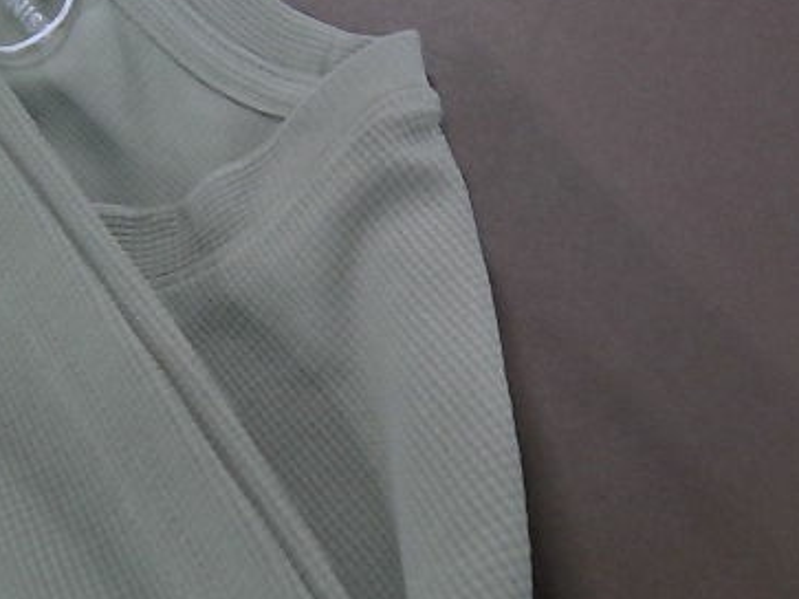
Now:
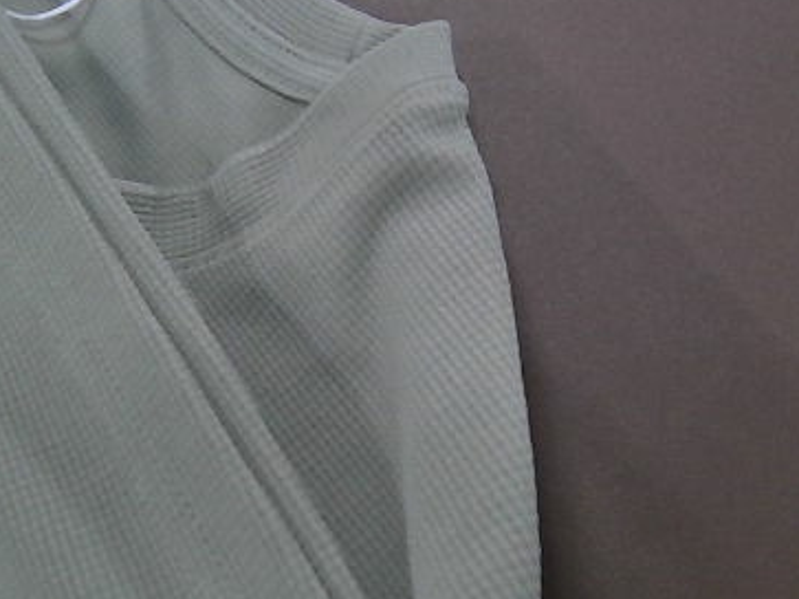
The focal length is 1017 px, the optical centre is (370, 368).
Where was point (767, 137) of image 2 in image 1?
out of view
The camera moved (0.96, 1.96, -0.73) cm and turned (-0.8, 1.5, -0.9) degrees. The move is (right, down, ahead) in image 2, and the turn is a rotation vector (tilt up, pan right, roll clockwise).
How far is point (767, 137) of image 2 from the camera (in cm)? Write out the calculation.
Same point in image 1: out of view, so can't triangulate
Depth by eye ≈ 22.1 cm
